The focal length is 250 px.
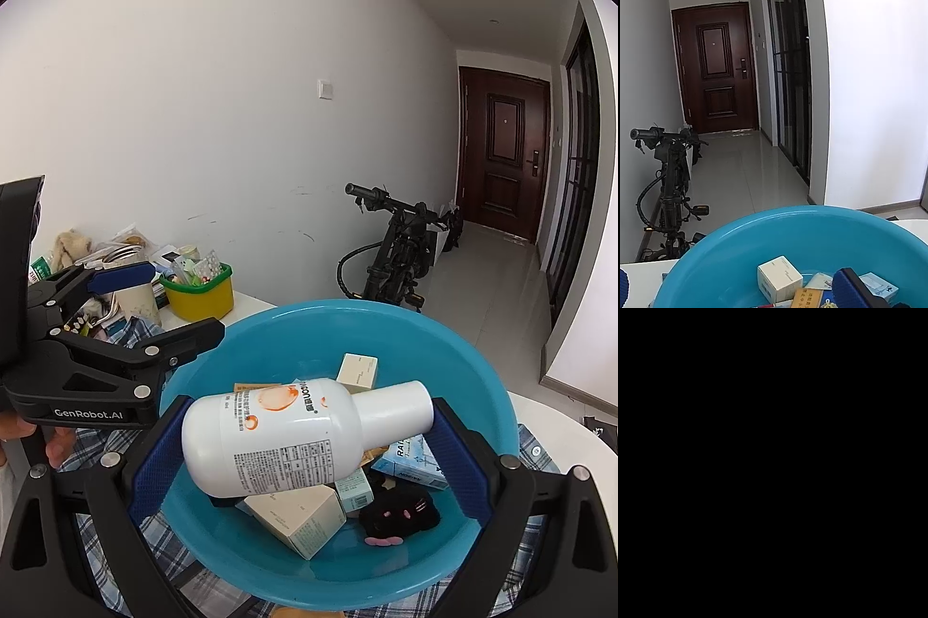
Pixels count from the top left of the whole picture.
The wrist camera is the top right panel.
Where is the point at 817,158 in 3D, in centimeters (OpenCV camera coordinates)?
(30.8, 2.3, 173.7)

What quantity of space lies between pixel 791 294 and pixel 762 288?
4.8 cm

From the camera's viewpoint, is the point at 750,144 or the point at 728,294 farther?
the point at 750,144

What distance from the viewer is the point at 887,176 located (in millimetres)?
1724

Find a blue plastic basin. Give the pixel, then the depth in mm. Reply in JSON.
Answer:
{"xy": [771, 216], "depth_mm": 356}

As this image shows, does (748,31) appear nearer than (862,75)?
No

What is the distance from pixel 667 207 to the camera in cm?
92.8

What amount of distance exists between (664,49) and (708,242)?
311.1 cm

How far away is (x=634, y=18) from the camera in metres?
1.60

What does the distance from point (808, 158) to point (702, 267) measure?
211.2cm

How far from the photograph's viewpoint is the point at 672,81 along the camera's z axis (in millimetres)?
3135

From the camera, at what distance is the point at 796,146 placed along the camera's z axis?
8.761 ft

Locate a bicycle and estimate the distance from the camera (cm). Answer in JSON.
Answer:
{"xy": [670, 183], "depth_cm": 94.5}

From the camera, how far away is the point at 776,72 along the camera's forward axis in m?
3.04

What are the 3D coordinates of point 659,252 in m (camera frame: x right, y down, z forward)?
(-0.653, 0.558, 1.232)

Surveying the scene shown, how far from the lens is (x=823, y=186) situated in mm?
1674

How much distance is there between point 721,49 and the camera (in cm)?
369.2

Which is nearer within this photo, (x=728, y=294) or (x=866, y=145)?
(x=728, y=294)

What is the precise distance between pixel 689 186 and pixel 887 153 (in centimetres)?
182.2
